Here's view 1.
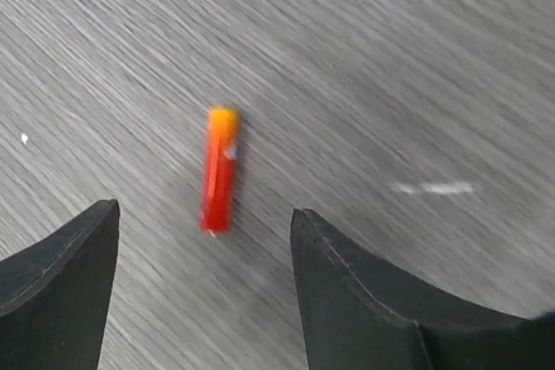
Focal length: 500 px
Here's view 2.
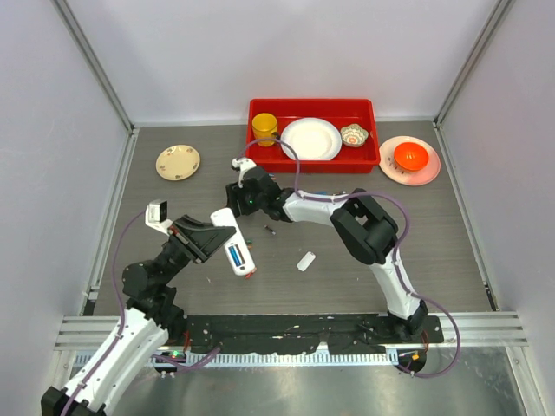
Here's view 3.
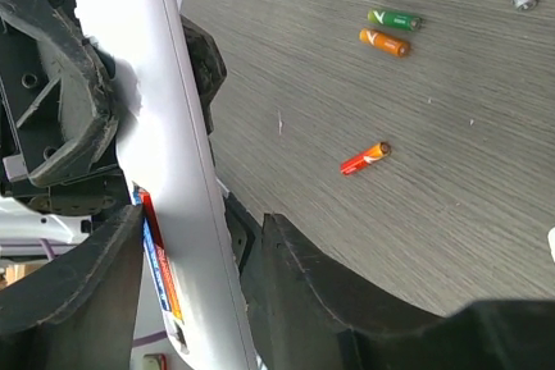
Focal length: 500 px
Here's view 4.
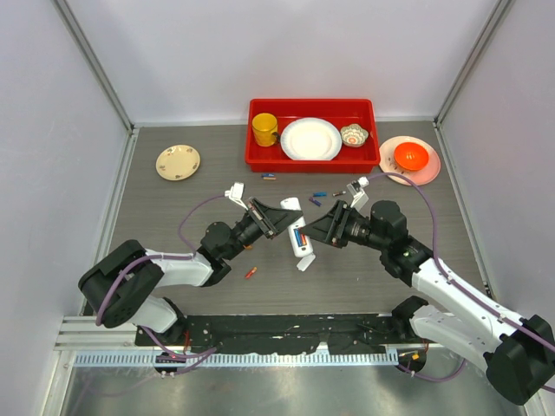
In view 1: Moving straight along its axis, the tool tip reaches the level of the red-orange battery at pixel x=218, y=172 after 2.3 cm.
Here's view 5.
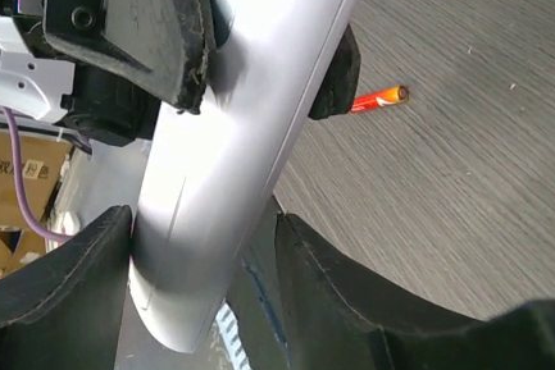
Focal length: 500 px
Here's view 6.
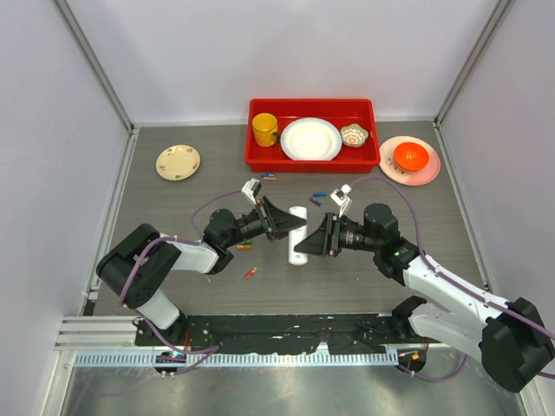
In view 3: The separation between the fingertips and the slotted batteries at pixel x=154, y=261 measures 2.0 cm.
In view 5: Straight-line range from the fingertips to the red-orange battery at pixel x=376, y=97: 20.5 cm.
